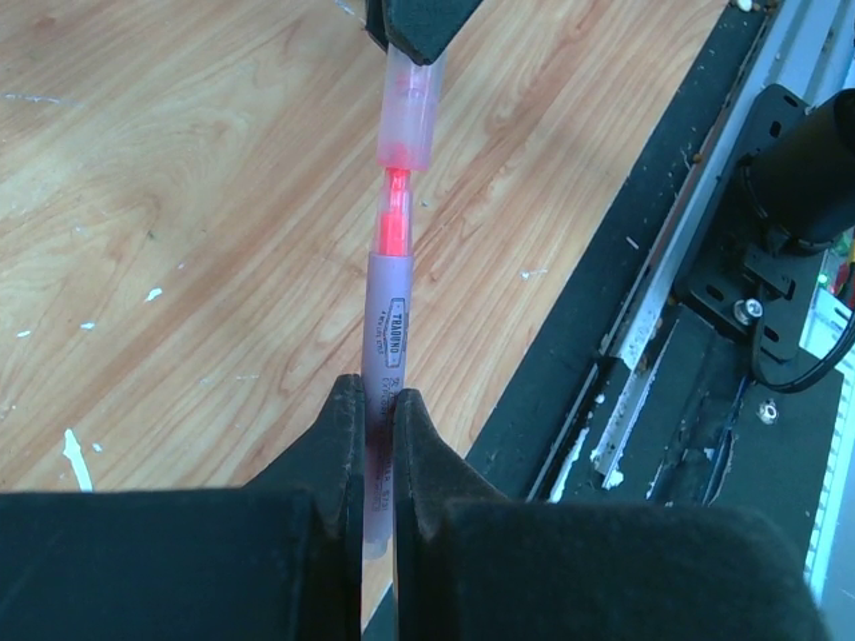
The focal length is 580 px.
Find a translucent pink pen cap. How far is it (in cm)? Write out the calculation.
Pixel: (412, 86)
Edge pixels: (402, 169), (415, 64)
Apparent size = √((415 − 402)² + (169 − 64)²) = 106 px
Actual size ≈ 2.2 cm
Distance from the camera = focal length × actual size ÷ apparent size = 580 × 2.2 ÷ 106 = 12.0 cm
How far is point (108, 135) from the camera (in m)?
0.24
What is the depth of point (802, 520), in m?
0.26
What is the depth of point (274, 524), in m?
0.04
